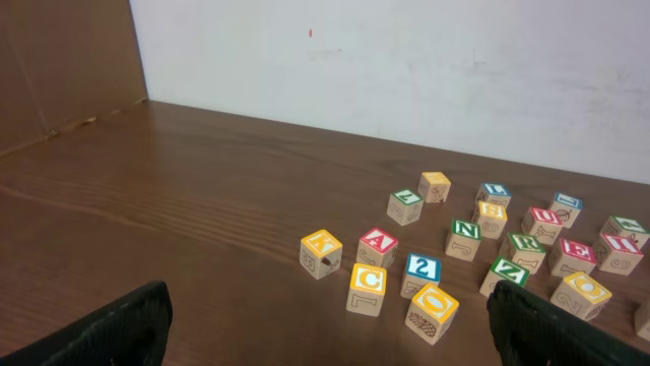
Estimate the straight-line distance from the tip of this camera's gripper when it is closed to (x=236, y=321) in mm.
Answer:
208

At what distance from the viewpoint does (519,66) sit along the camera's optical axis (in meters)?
0.51

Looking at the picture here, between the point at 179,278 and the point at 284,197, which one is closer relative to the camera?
the point at 179,278

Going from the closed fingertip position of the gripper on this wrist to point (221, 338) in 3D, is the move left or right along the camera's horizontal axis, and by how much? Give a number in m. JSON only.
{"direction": "left", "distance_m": 0.082}

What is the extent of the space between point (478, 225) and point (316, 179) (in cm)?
22.1

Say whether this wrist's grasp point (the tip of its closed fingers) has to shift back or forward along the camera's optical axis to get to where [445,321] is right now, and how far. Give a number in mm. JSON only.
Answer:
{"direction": "forward", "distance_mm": 161}

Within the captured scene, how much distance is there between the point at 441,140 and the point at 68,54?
2.119 ft

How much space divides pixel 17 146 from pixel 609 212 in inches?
34.13

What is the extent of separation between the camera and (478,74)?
52.9 cm

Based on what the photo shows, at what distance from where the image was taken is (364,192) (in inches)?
17.96

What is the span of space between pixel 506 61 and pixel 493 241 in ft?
0.98

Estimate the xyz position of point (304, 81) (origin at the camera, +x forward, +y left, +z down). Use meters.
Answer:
(0.604, 0.043, -0.185)

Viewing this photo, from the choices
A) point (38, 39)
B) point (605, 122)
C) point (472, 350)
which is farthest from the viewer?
point (605, 122)

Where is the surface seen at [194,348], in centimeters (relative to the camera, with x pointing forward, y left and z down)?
(24.9, 10.1, 12.5)

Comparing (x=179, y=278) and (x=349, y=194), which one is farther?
(x=349, y=194)

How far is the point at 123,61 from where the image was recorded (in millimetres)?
631

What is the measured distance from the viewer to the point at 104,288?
289 millimetres

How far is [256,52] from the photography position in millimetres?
599

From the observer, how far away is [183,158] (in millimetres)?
498

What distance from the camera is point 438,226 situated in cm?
40.4

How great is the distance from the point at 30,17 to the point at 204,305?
1.682ft

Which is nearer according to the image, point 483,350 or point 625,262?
point 483,350

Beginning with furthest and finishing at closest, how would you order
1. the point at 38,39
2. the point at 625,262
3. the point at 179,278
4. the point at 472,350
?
the point at 38,39 → the point at 625,262 → the point at 179,278 → the point at 472,350

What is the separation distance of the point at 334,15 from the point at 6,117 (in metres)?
0.51

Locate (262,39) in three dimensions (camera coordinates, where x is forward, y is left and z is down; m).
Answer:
(0.586, 0.116, -0.256)

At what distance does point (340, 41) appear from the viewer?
55.5 cm

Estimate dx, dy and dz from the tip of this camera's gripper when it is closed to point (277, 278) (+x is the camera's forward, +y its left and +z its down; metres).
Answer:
(0.220, 0.047, 0.057)
